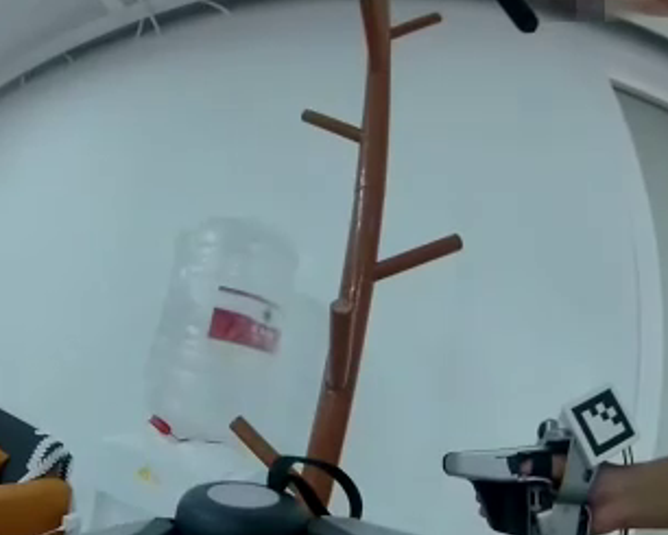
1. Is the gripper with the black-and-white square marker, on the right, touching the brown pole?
No, it is off to the right of the pole and not touching it.
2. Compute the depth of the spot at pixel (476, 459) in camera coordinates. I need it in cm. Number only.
29.8
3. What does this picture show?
A brown coat stand with pegs stands by a pale wall, with a clear plastic container with a red label behind it and a gripper with a square marker on the right.
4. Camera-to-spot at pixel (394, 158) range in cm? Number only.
104.4
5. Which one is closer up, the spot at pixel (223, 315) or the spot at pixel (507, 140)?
spot at pixel (223, 315)
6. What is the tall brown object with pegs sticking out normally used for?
It is normally used for hanging up coats, hats and bags.
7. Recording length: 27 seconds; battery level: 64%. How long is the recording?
27 seconds
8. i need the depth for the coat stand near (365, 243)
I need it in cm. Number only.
34.4
